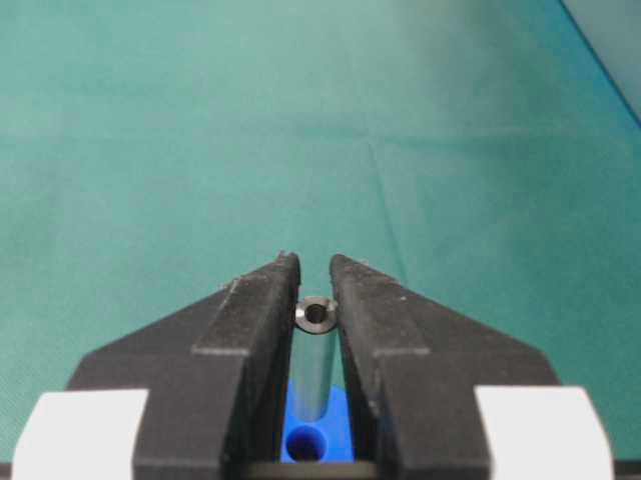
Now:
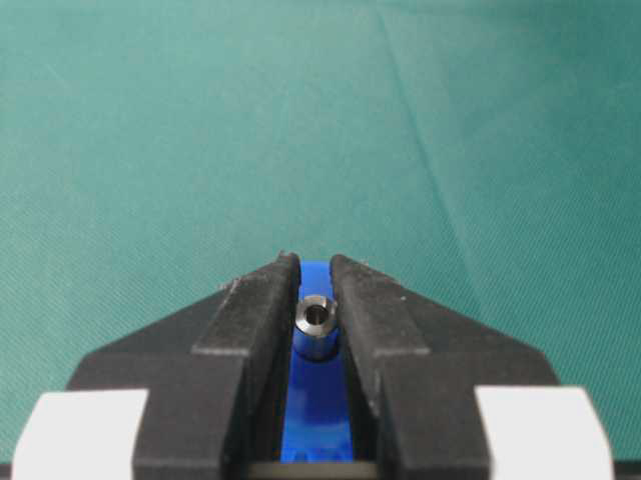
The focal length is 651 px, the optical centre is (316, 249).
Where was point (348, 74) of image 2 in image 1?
[346, 202]
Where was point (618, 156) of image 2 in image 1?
[572, 282]
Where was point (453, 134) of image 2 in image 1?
[433, 258]
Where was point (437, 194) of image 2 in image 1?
hidden
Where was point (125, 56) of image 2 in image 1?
[161, 180]
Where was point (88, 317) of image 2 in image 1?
hidden
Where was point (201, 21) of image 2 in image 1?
[225, 150]
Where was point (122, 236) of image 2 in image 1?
hidden
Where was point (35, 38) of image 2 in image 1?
[86, 161]
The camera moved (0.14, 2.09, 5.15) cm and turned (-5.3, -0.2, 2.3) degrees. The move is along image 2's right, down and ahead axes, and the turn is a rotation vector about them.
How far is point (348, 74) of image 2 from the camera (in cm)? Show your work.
Match in image 1: (346, 202)
Lens distortion: small
Without the rotation = (346, 202) rotated by (5.3, 0.2, -2.3) degrees = (345, 140)
Disparity in y = 140 − 74 = 66 px
Pixels from centre = 140 − 249 = -109 px
Depth = (focal length × move down − pixels from centre × move ahead) ÷ disparity = (651 × 2.09 − (-109) × 5.15) ÷ 66 = (1360.59 − (-561.35)) ÷ 66 = 1921.94 ÷ 66 = 29.1 cm
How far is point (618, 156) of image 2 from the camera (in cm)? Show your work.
Match in image 1: (572, 282)
Lens distortion: small
Without the rotation = (572, 282) rotated by (5.3, 0.2, -2.3) degrees = (575, 211)
Disparity in y = 211 − 156 = 55 px
Pixels from centre = 211 − 249 = -38 px
Depth = (focal length × move down − pixels from centre × move ahead) ÷ disparity = (651 × 2.09 − (-38) × 5.15) ÷ 55 = (1360.59 − (-195.7)) ÷ 55 = 1556.29 ÷ 55 = 28.3 cm
